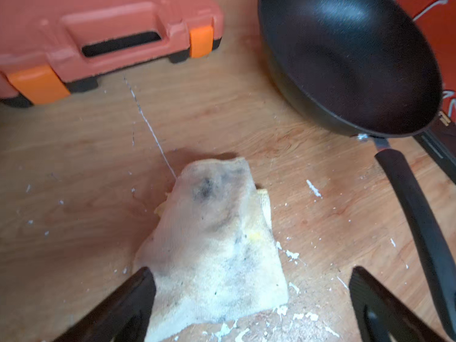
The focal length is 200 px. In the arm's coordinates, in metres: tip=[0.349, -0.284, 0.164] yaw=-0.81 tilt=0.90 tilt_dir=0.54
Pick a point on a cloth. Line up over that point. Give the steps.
Cloth: pixel (208, 253)
Where the gripper would land: (220, 264)
Offset right in the image ~ -0.012 m
Offset up in the image ~ 0.009 m
Image right, in the arm's axes = (cos(yaw), sin(yaw)) = (cos(-0.81), sin(-0.81)) = (0.689, -0.724)
Image up, in the arm's axes = (-sin(yaw), cos(yaw)) = (0.724, 0.689)
Move = offset right * image right + offset up * image up = -0.012 * (0.689, -0.724) + 0.009 * (0.724, 0.689) = (-0.002, 0.015) m
New position = tip + move = (0.349, -0.284) + (-0.002, 0.015) = (0.347, -0.269) m
Distance to move = sqrt((-0.002)**2 + 0.015**2) = 0.015 m
Lined up to begin with (within 0.02 m)? 0.015 < 0.02, so yes
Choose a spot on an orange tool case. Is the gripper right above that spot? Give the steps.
Orange tool case: pixel (41, 38)
Where the gripper would land: (220, 264)
Offset right in the image ~ -0.189 m
Offset up in the image ~ 0.189 m
Image right, in the arm's axes = (cos(yaw), sin(yaw)) = (cos(-0.81), sin(-0.81)) = (0.689, -0.724)
Image up, in the arm's axes = (-sin(yaw), cos(yaw)) = (0.724, 0.689)
Move = offset right * image right + offset up * image up = -0.189 * (0.689, -0.724) + 0.189 * (0.724, 0.689) = (0.007, 0.267) m
New position = tip + move = (0.349, -0.284) + (0.007, 0.267) = (0.356, -0.017) m
Distance to move = sqrt(0.007**2 + 0.267**2) = 0.267 m
Lined up (within 0.02 m)? 0.267 >= 0.02, so no
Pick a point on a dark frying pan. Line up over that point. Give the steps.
Dark frying pan: pixel (349, 54)
Where the gripper would land: (220, 264)
Offset right in the image ~ 0.228 m
Offset up in the image ~ 0.337 m
Image right, in the arm's axes = (cos(yaw), sin(yaw)) = (cos(-0.81), sin(-0.81)) = (0.689, -0.724)
Image up, in the arm's axes = (-sin(yaw), cos(yaw)) = (0.724, 0.689)
Move = offset right * image right + offset up * image up = 0.228 * (0.689, -0.724) + 0.337 * (0.724, 0.689) = (0.401, 0.067) m
New position = tip + move = (0.349, -0.284) + (0.401, 0.067) = (0.750, -0.217) m
Distance to move = sqrt(0.401**2 + 0.067**2) = 0.407 m
Lined up to begin with (within 0.02 m)? 0.407 >= 0.02, so no
